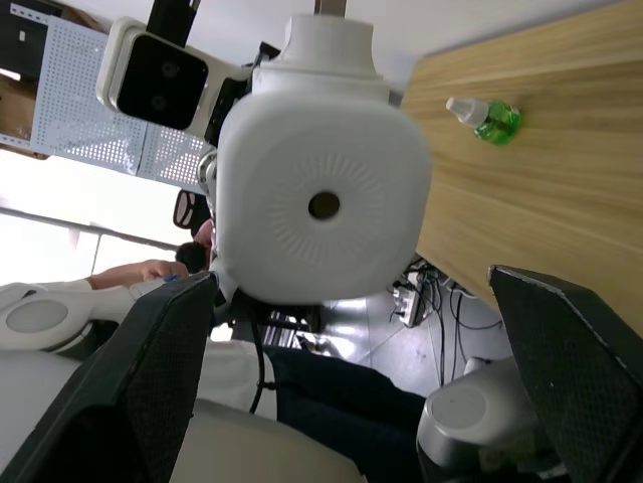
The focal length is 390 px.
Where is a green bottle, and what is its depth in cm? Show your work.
Location: (494, 121)
Edges: (447, 102), (517, 130)
Span in the image = √((517 - 447)² + (130 - 102)²) = 75 px
True span ≈ 8.1 cm
Distance = focal length × true span / span in the image = 390 × 8.1 / 75 = 42.1 cm
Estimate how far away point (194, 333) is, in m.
0.09
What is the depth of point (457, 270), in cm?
46.1
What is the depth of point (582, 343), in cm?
6.7
